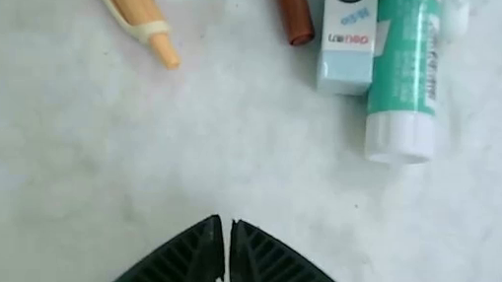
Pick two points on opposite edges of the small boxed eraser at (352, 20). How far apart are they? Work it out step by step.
Real size ~ 1.5 cm
Edges: (323, 18), (376, 22)
Size in the image = sqrt((376 - 323)**2 + (22 - 18)**2) = 53 px
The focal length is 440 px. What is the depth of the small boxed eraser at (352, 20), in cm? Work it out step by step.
Depth = focal length * real size / size in the image = 440 * 1.5 / 53 = 12.5 cm
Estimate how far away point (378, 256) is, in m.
0.132
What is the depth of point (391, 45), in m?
0.123
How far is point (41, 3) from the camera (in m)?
0.144
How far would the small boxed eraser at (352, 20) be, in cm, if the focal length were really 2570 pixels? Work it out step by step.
Depth = focal length * real size / size in the image = 2570 * 1.5 / 53 = 72.7 cm
